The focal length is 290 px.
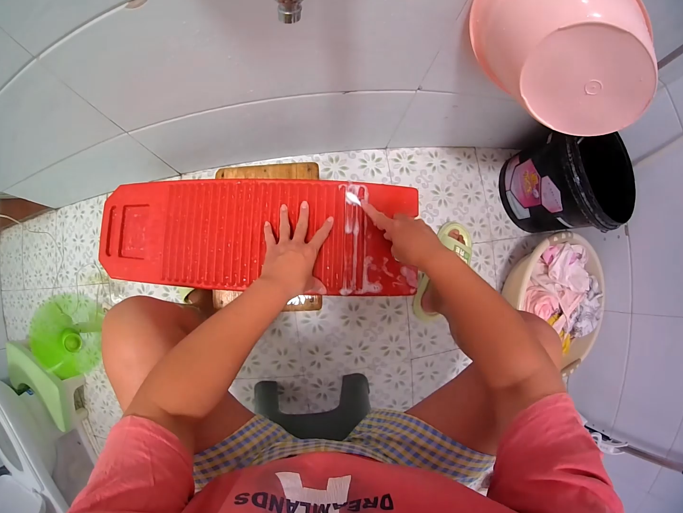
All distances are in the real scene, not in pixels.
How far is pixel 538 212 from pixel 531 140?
20.6 cm

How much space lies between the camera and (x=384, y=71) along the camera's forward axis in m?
0.44

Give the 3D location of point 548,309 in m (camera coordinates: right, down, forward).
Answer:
(0.570, 0.151, 0.648)

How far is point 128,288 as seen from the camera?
713 millimetres

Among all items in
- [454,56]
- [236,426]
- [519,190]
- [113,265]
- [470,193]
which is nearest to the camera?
[236,426]

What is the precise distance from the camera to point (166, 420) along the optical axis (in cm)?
20.5

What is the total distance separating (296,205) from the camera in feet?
1.58

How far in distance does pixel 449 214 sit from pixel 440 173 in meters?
0.12

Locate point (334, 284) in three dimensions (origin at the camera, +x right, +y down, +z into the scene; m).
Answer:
(-0.011, 0.047, 0.490)

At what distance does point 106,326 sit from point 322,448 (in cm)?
32.2

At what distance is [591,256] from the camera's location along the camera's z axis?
66.9 centimetres

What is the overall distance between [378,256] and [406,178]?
0.39 meters

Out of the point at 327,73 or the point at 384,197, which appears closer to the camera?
the point at 327,73

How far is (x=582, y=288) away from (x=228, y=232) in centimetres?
92.3

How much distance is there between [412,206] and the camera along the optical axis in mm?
513

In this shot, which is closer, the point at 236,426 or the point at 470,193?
the point at 236,426

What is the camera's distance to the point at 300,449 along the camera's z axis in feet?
1.10

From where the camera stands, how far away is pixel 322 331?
759 mm

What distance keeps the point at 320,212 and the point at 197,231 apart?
22.1 cm

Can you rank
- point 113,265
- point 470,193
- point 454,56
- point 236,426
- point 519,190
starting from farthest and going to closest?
point 470,193 → point 519,190 → point 113,265 → point 454,56 → point 236,426

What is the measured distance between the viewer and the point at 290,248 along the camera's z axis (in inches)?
16.42

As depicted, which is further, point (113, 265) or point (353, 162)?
point (353, 162)

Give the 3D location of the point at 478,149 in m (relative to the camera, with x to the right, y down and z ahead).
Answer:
(0.453, -0.344, 0.838)
